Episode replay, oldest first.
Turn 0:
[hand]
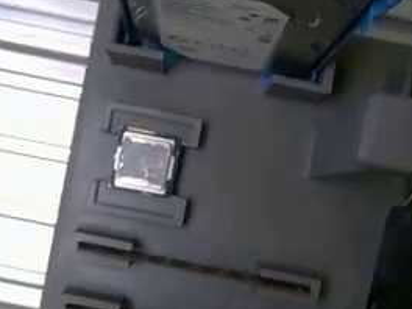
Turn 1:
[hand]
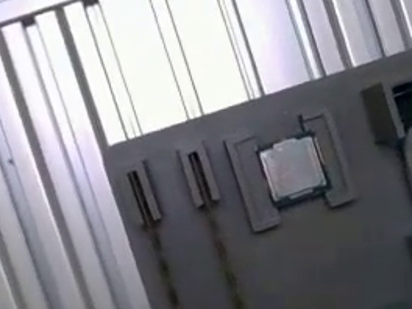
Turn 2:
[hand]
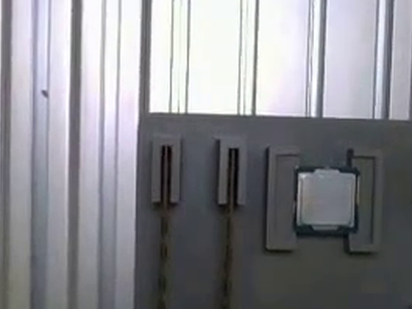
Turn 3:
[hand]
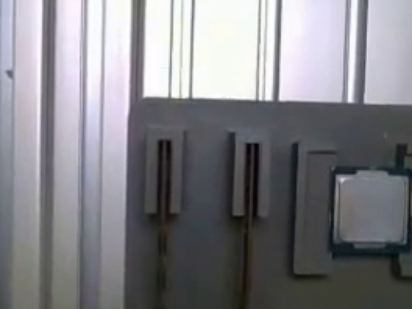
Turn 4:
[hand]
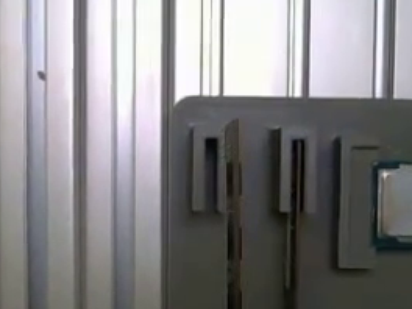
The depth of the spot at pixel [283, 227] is 27.0 centimetres.
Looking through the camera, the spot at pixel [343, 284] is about 27.3 centimetres away.
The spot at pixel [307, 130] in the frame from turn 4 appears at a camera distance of 25.3 centimetres.
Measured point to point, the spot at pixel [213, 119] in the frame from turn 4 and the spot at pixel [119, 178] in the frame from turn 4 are 5.0 centimetres apart.
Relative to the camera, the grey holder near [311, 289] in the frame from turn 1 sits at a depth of 37.0 centimetres.
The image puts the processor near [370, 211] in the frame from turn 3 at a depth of 26.4 centimetres.
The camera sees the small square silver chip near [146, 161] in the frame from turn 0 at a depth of 35.7 centimetres.
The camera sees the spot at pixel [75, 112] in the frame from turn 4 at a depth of 27.7 centimetres.
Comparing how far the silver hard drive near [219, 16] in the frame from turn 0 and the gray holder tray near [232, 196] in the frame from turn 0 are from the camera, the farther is the gray holder tray.
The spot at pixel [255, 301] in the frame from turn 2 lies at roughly 35.0 centimetres from the camera.
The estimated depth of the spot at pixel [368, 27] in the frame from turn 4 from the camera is 28.5 centimetres.
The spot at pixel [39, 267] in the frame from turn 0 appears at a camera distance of 37.0 centimetres.
